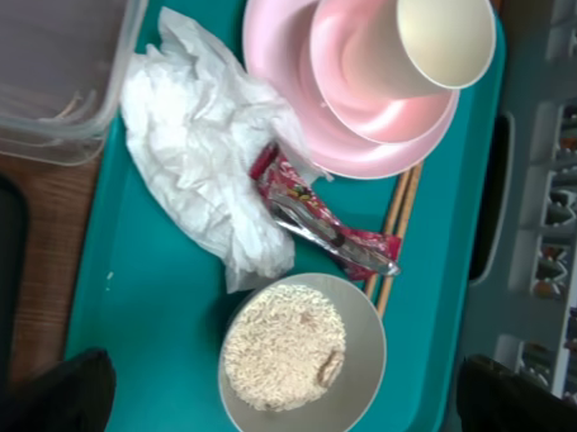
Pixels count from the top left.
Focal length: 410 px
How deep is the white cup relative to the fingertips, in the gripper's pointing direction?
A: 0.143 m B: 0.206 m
B
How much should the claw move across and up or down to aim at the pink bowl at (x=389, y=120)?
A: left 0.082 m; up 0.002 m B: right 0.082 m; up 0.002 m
B
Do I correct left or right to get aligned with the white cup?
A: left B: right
B
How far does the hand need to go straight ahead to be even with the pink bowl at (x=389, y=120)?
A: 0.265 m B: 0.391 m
A
